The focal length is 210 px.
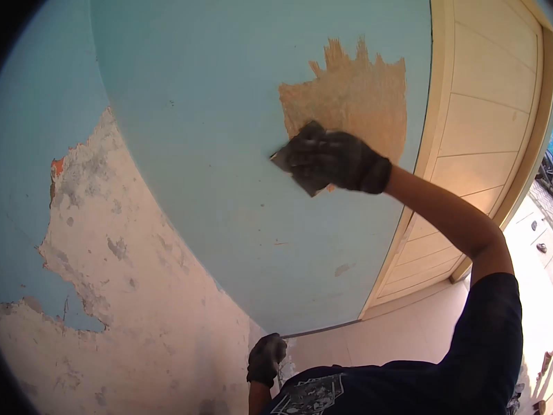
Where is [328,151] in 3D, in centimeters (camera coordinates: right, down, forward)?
(9.3, -10.1, 36.6)

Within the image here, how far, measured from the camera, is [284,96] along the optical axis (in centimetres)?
31.8

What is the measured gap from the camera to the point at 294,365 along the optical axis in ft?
3.967

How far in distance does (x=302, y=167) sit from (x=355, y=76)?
0.200 m

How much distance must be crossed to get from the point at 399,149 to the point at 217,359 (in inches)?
29.11

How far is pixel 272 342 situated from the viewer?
493 millimetres

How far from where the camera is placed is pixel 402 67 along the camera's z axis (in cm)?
27.2

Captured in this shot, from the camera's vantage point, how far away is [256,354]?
46.4 cm

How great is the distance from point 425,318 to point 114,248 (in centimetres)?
245.0

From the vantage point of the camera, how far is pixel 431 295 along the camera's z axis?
1.411 m

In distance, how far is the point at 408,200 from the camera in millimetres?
326

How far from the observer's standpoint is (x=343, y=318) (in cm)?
115.4

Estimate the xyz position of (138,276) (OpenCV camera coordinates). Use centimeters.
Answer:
(-25.6, 12.3, 31.6)

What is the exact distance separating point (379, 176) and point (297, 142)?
0.158 metres

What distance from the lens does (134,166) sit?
0.358m

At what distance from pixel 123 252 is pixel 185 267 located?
0.222 meters

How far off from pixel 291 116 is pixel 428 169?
0.488m

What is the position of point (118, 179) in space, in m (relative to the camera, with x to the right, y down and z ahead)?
(-0.290, -0.050, 0.306)
